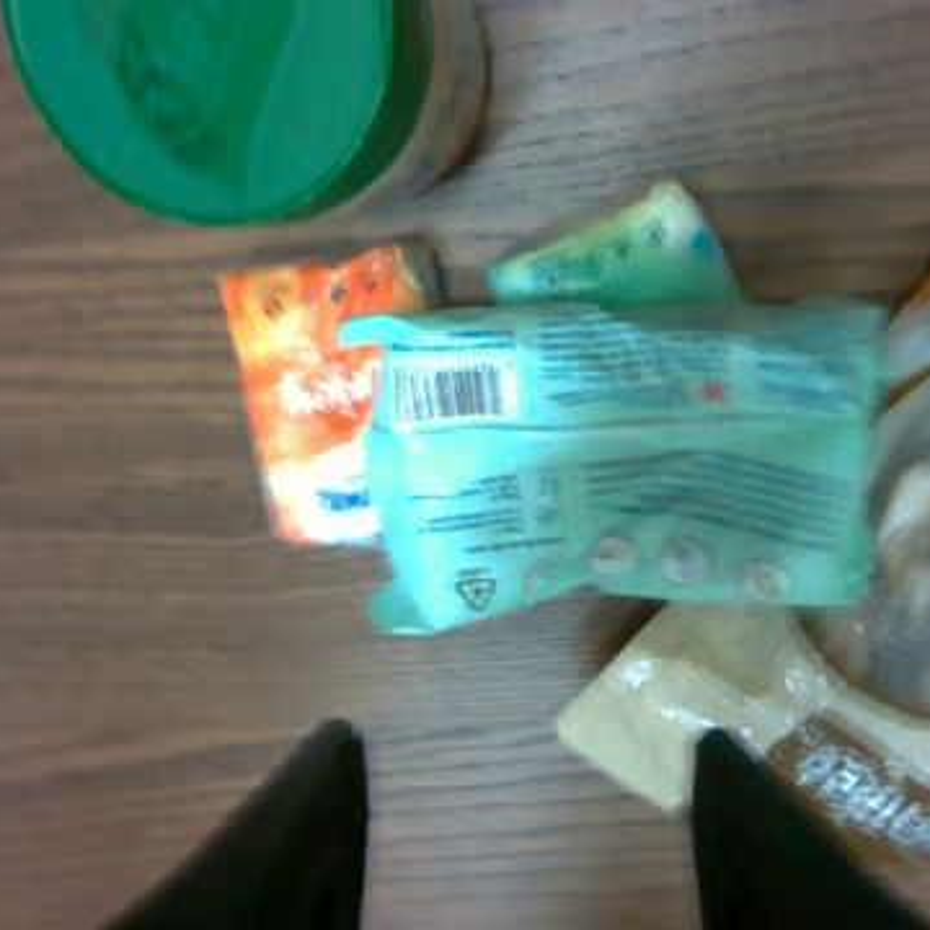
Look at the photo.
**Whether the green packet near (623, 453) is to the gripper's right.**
Yes.

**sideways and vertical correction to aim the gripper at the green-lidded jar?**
To face the green-lidded jar head-on, the hand should translate 50 millimetres to the left and 66 millimetres up.

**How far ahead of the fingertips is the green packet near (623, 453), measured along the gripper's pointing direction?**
The forward offset of the green packet near (623, 453) from the gripper's fingertips along the approach axis is 89 millimetres.

